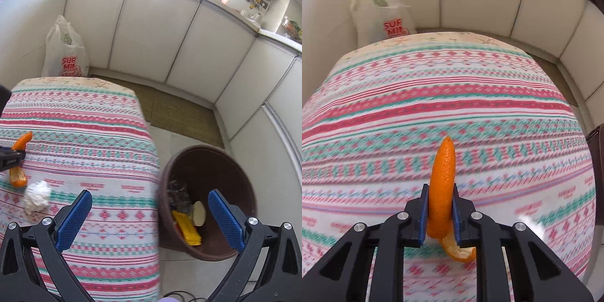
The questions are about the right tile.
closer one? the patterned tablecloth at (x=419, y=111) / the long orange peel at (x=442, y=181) Should be the long orange peel.
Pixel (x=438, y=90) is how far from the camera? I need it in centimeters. Somewhere near 18.3 cm.
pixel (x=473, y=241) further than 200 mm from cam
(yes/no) No
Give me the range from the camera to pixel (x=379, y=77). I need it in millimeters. It's about 189 mm away.
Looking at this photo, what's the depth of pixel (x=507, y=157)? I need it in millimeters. I'd say 157 mm.
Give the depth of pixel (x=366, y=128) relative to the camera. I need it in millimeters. 157 mm, roughly.
